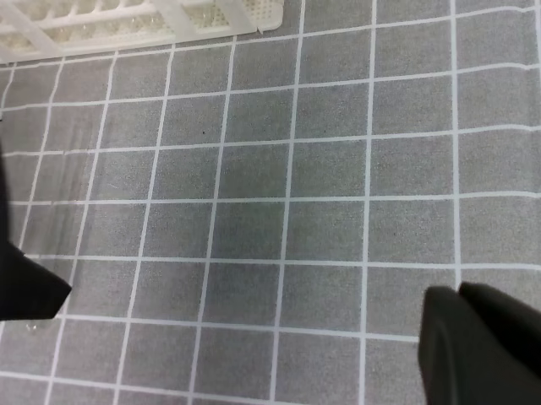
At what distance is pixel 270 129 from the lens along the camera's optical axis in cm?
33.2

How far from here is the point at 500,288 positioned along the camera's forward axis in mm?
262

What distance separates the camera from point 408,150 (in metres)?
0.299

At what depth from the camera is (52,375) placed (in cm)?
32.4

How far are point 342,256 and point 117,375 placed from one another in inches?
6.01

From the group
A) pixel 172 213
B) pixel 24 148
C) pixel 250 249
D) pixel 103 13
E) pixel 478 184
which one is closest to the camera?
pixel 478 184

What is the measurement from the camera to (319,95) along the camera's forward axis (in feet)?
1.077

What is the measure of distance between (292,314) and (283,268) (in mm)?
27

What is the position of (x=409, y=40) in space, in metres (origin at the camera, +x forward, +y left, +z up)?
(0.320, -0.092, 0.109)

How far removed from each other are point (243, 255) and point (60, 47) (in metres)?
0.227

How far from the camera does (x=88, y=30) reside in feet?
1.276

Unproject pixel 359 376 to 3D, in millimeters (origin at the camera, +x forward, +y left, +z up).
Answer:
(270, -51, -83)

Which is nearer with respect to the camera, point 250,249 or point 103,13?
point 250,249

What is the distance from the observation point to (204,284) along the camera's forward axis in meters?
0.312

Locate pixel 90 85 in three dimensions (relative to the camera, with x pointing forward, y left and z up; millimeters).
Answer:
(390, 129, 99)

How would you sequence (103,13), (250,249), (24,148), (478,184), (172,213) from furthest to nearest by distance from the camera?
(24,148), (103,13), (172,213), (250,249), (478,184)

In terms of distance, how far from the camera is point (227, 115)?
34.5 centimetres

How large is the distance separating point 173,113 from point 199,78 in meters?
0.030

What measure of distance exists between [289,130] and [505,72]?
128 mm

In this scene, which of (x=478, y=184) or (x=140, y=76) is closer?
(x=478, y=184)

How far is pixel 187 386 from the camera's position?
29.5cm

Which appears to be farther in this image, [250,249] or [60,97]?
[60,97]

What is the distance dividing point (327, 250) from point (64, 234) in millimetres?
183
